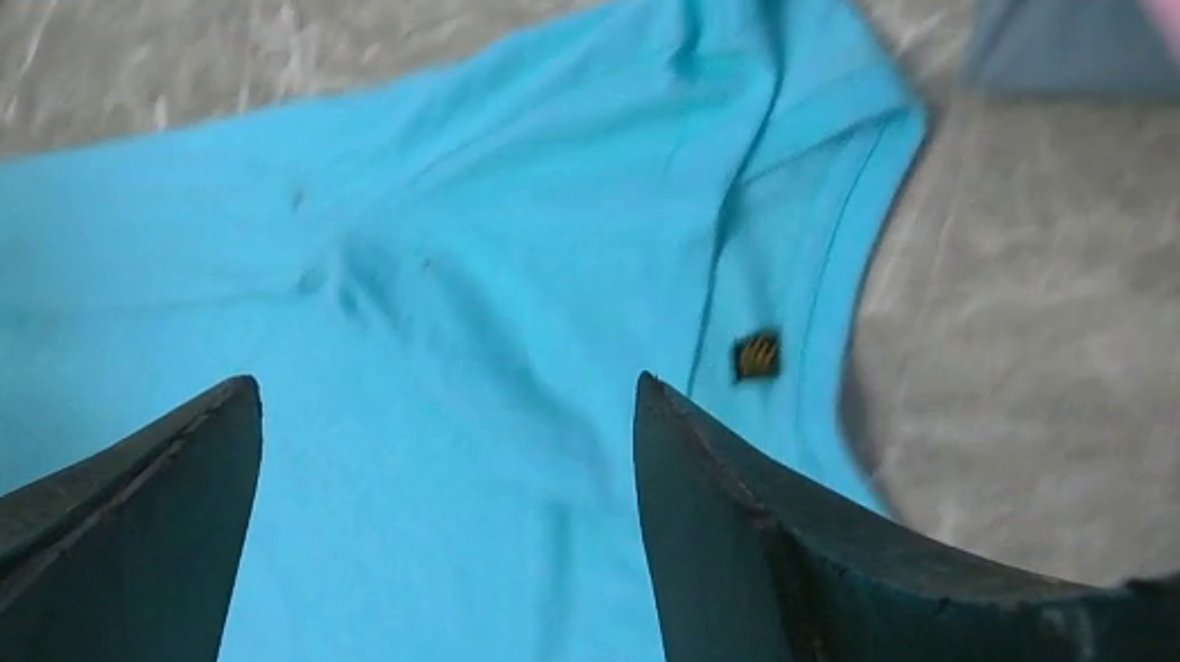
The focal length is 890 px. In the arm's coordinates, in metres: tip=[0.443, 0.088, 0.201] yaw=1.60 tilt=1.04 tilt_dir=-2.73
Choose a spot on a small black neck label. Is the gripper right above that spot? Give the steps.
Small black neck label: at (756, 351)
Spot straight below the gripper: (752, 368)
Offset right in the image: about 0.002 m
Offset up in the image: about 0.006 m
Image right, in the arm's axes = (cos(yaw), sin(yaw)) = (cos(1.60), sin(1.60)) = (-0.029, 1.000)
Image up, in the arm's axes = (-sin(yaw), cos(yaw)) = (-1.000, -0.029)
Move = offset right * image right + offset up * image up = 0.002 * (-0.029, 1.000) + 0.006 * (-1.000, -0.029) = (-0.006, 0.002) m
Target = tip + move = (0.443, 0.088) + (-0.006, 0.002) = (0.437, 0.090) m
Distance to move = sqrt((-0.006)^2 + 0.002^2) = 0.006 m
Lined up (within 0.02 m)? 0.006 < 0.02, so yes
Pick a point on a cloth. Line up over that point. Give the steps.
Cloth: at (448, 260)
Spot straight below the gripper: (752, 368)
Offset right in the image: about -0.125 m
Offset up in the image: about 0.043 m
Image right, in the arm's axes = (cos(yaw), sin(yaw)) = (cos(1.60), sin(1.60)) = (-0.029, 1.000)
Image up, in the arm's axes = (-sin(yaw), cos(yaw)) = (-1.000, -0.029)
Move = offset right * image right + offset up * image up = -0.125 * (-0.029, 1.000) + 0.043 * (-1.000, -0.029) = (-0.039, -0.126) m
Target = tip + move = (0.443, 0.088) + (-0.039, -0.126) = (0.404, -0.038) m
Distance to move = sqrt((-0.039)^2 + (-0.126)^2) = 0.132 m
Lined up before moving (within 0.02 m)? 0.132 >= 0.02, so no
